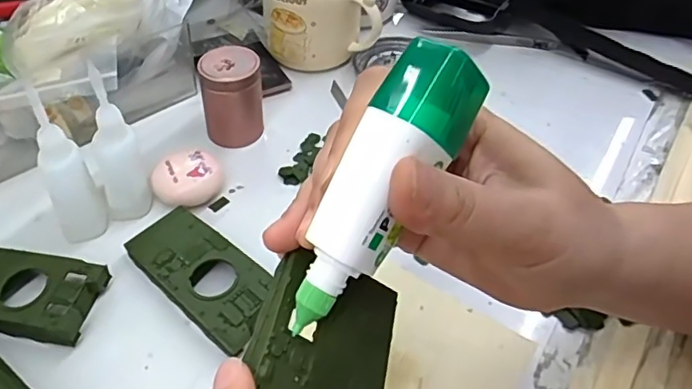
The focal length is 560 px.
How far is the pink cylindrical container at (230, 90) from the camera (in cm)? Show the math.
Opposite edges: (226, 45), (234, 148)
Actual size ≈ 7.8 cm
Size in the image = √((234 − 226)² + (148 − 45)²) = 103 px
Depth = focal length × actual size ÷ size in the image = 560 × 7.8 ÷ 103 = 42.4 cm
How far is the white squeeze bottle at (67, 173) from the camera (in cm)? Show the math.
Opposite edges: (31, 86), (91, 240)
Actual size ≈ 10.1 cm
Size in the image = √((91 − 31)² + (240 − 86)²) = 165 px
Depth = focal length × actual size ÷ size in the image = 560 × 10.1 ÷ 165 = 34.3 cm
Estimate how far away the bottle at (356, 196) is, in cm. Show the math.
Opposite edges: (444, 42), (296, 336)
Actual size ≈ 10.3 cm
Size in the image = √((444 − 296)² + (336 − 42)²) = 329 px
Depth = focal length × actual size ÷ size in the image = 560 × 10.3 ÷ 329 = 17.5 cm
